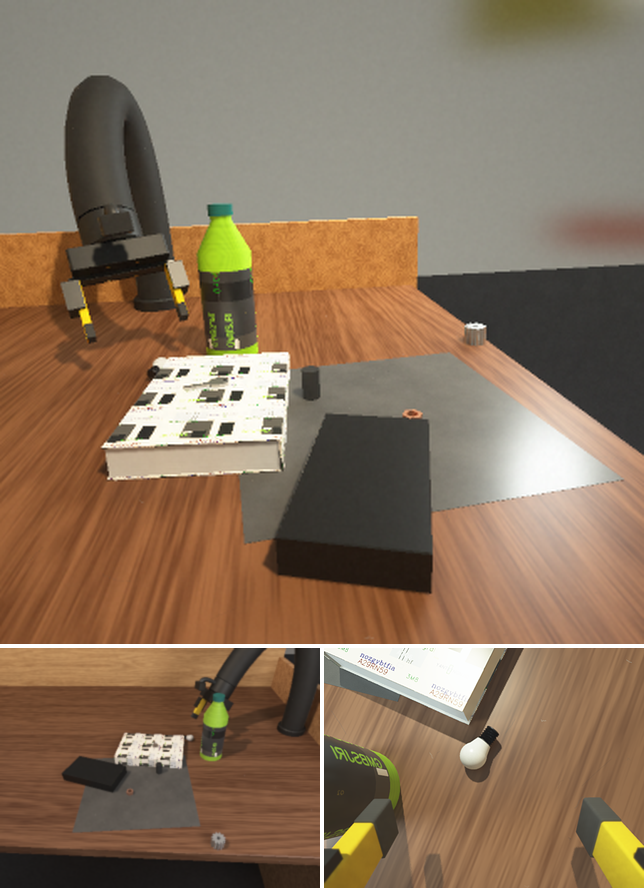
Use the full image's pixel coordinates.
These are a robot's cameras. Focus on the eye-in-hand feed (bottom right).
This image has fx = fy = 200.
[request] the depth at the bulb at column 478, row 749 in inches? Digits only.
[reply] 5.8
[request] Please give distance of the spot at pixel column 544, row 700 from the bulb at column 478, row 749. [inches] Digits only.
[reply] 2.8
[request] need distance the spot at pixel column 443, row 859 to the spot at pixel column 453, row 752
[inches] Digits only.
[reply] 3.3
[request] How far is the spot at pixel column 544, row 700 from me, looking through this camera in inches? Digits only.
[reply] 6.5
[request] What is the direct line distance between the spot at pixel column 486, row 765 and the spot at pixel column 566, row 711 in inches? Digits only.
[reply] 3.0
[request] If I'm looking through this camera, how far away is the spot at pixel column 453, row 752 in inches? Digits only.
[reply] 6.6
